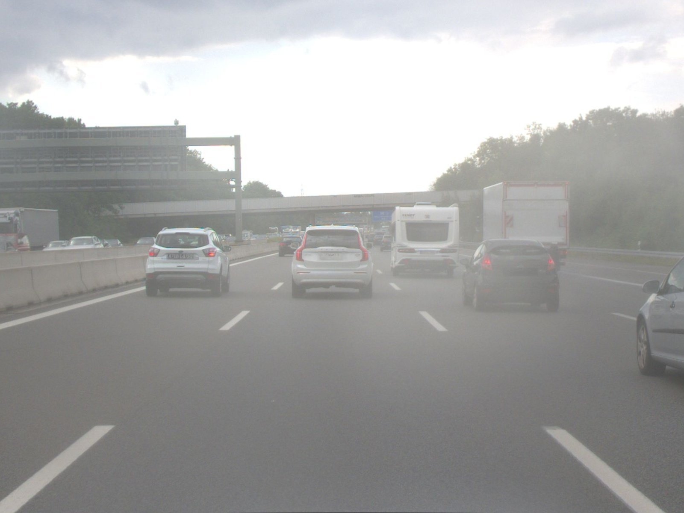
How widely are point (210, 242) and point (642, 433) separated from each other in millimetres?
22926

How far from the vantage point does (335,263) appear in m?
33.2

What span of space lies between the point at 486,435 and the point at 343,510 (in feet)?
10.7

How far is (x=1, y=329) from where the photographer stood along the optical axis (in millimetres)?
23208

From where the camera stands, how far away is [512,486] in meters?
9.00

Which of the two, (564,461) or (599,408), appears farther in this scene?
(599,408)

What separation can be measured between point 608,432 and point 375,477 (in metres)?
2.83

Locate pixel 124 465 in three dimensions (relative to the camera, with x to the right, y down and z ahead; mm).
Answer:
(-1426, 1360, 9618)

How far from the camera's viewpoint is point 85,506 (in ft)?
27.0

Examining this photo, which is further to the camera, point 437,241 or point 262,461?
point 437,241

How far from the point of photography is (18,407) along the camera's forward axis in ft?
42.3

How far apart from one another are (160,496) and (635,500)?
9.03ft

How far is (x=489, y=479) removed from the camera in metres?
9.20

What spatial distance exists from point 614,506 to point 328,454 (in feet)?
8.29

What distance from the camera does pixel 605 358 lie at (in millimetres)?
18089

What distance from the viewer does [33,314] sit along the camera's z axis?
87.7 feet

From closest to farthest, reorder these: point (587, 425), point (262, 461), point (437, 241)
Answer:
point (262, 461)
point (587, 425)
point (437, 241)

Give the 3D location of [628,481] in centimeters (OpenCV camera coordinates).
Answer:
(178, 139, 913)

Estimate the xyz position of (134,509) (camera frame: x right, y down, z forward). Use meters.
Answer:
(-1.16, 1.41, 8.21)

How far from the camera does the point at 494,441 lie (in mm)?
10696

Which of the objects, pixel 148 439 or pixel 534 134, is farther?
pixel 534 134

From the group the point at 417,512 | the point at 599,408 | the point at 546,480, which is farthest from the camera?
the point at 599,408

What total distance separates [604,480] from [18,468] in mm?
3754
